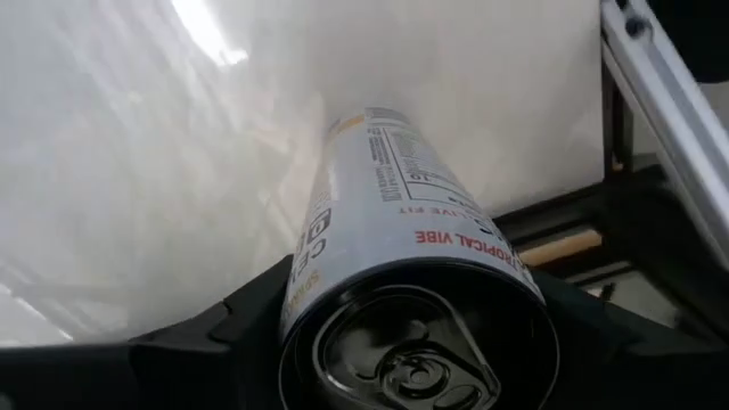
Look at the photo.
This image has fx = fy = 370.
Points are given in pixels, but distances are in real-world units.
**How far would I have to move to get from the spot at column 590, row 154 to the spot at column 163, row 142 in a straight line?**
The vector from the spot at column 590, row 154 to the spot at column 163, row 142 has a length of 0.261 metres.

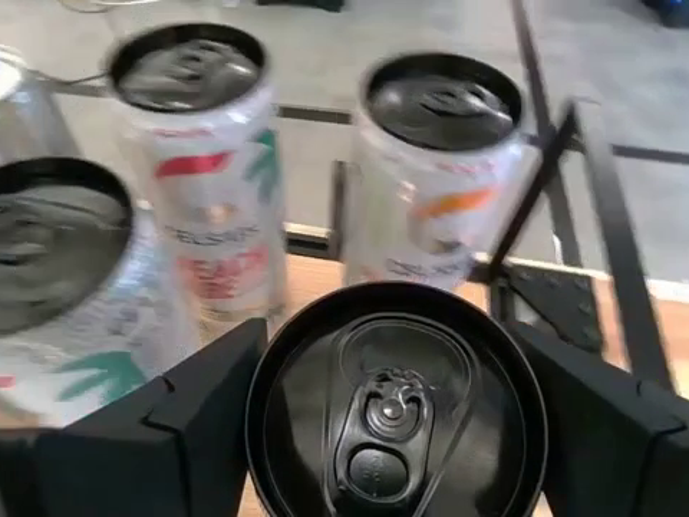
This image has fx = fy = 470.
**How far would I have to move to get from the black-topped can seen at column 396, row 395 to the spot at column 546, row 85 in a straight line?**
The vector from the black-topped can seen at column 396, row 395 to the spot at column 546, row 85 has a length of 2.128 metres.

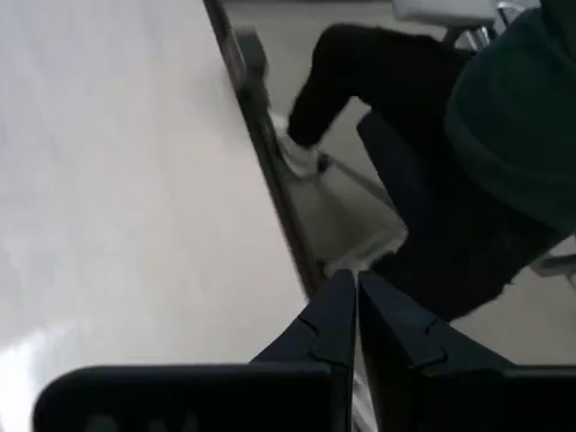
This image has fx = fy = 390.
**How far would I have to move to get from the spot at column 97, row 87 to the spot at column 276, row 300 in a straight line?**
The vector from the spot at column 97, row 87 to the spot at column 276, row 300 has a length of 0.280 metres.

